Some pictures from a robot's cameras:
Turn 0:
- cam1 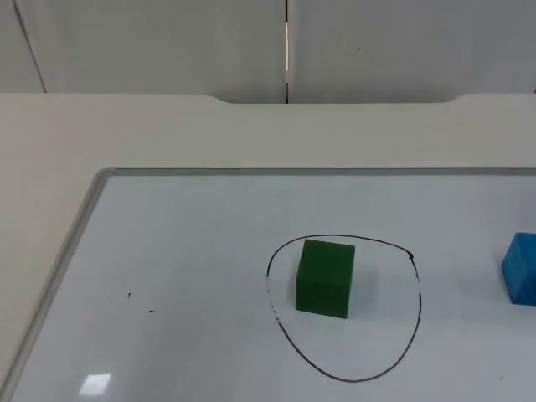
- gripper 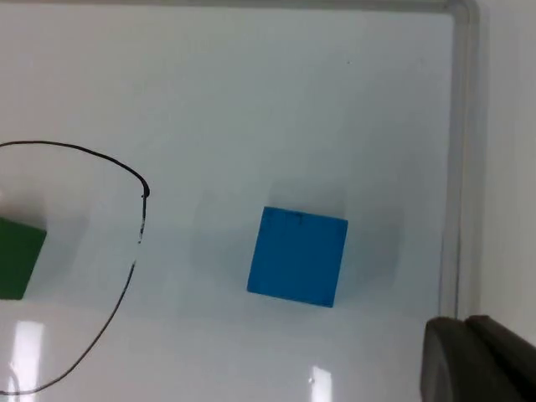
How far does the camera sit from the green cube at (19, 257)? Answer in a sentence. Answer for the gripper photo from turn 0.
The picture puts the green cube at (19, 257) at a depth of 34.2 centimetres.

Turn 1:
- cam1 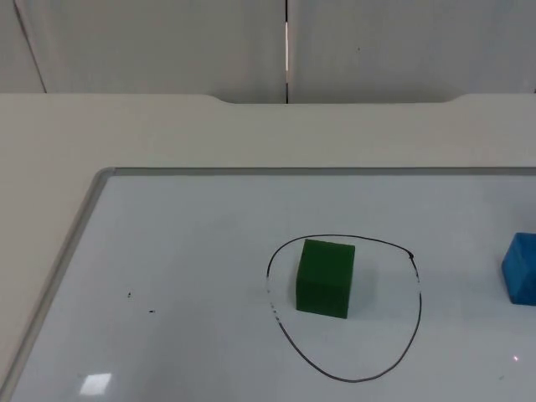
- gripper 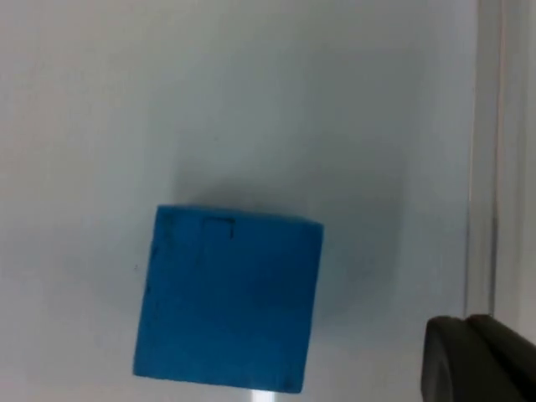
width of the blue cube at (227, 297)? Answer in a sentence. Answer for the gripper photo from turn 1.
The estimated width of the blue cube at (227, 297) is 4.6 centimetres.

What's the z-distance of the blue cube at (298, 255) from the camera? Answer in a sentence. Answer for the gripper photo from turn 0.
The picture puts the blue cube at (298, 255) at a depth of 28.4 centimetres.

